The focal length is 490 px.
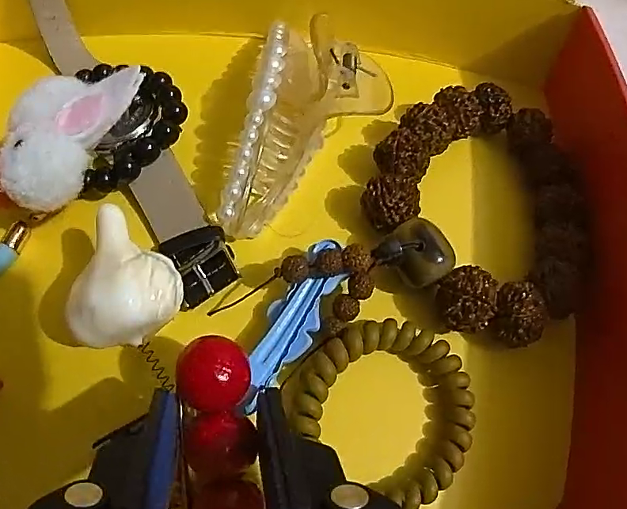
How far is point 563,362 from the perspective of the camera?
0.488ft

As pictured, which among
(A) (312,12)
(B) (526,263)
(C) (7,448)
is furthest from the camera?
(A) (312,12)

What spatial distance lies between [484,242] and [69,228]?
0.493 ft

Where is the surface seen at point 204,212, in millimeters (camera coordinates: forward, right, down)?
(161, -36, -14)

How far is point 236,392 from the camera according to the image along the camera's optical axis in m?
0.11

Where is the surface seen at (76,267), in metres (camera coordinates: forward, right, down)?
(0.157, -0.082, 0.004)

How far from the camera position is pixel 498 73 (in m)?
0.21

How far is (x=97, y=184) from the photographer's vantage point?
160 millimetres

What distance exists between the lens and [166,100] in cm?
16.9

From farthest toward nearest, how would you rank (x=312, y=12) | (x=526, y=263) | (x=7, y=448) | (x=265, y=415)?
(x=312, y=12), (x=526, y=263), (x=7, y=448), (x=265, y=415)

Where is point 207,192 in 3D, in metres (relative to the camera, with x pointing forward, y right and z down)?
(0.171, -0.037, -0.022)

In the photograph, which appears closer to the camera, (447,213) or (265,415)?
(265,415)

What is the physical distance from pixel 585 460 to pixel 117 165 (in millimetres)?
183

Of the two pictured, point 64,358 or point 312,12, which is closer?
point 64,358

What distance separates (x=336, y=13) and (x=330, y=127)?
2.31 inches

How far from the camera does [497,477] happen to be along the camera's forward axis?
5.17 inches

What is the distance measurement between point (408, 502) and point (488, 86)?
0.15m

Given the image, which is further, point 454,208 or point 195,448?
point 454,208

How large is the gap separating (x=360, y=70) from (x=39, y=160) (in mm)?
109

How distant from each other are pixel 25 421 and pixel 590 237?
7.88 inches

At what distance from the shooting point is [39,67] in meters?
0.21

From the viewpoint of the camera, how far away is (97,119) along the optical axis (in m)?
0.14

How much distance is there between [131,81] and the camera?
0.14m
